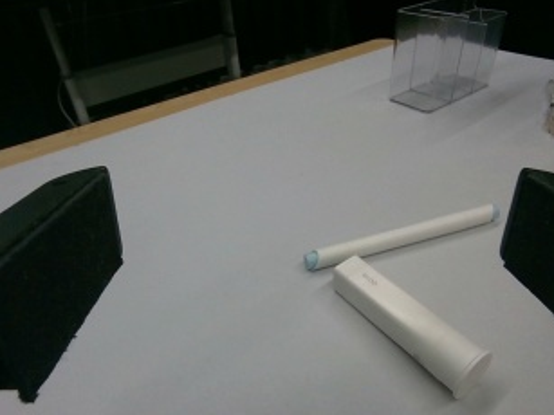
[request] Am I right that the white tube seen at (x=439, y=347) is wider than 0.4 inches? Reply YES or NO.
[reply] YES
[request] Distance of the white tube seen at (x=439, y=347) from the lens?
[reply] 7.4 inches
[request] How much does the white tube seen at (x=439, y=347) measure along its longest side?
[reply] 3.5 inches
